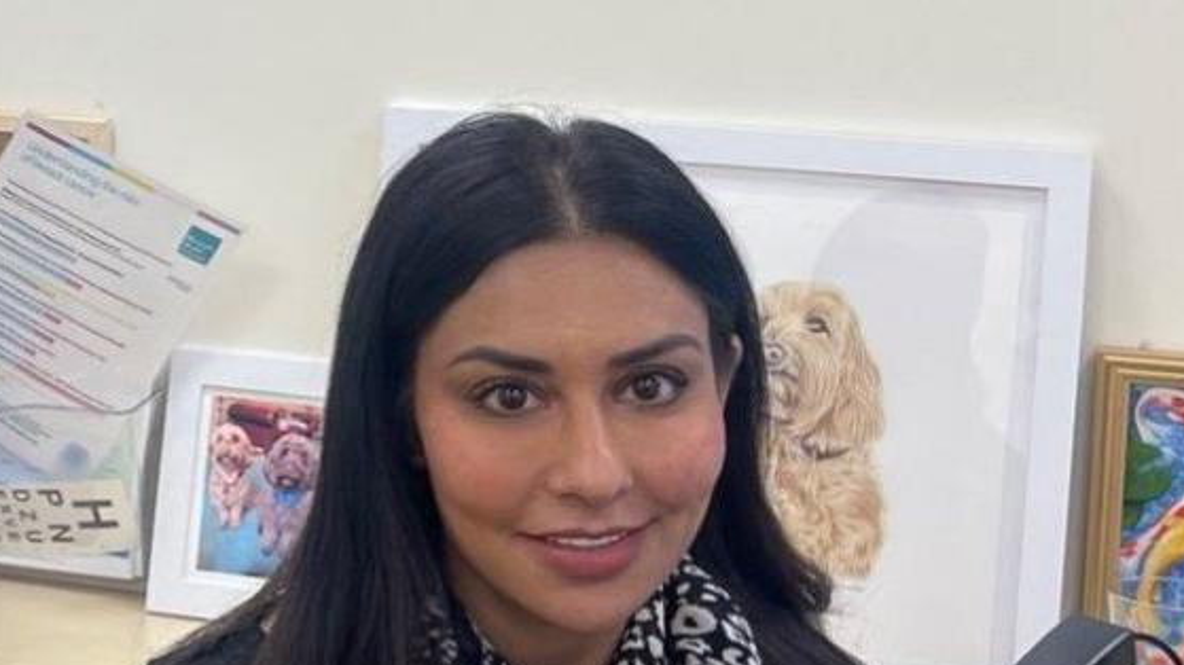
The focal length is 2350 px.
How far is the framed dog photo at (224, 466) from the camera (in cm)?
217.0
